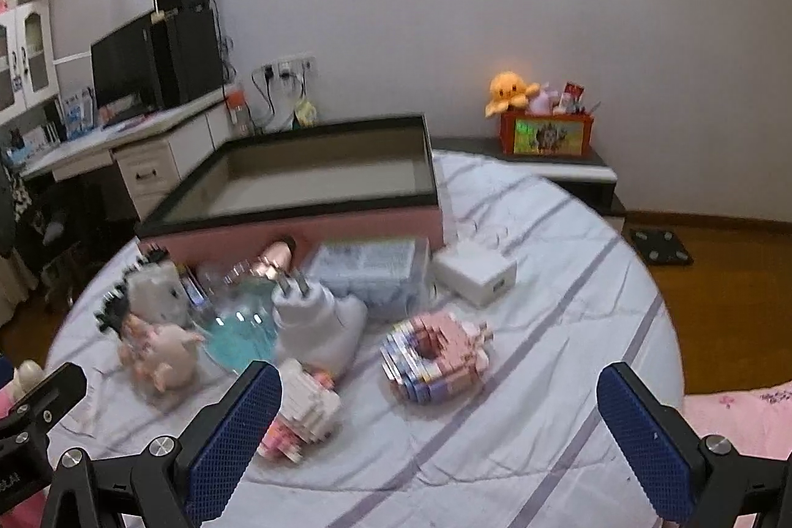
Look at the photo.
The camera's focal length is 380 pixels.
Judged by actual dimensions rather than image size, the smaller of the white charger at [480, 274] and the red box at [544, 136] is the white charger.
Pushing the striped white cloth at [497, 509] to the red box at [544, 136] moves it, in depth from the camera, farther
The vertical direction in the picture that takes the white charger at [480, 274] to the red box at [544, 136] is up.
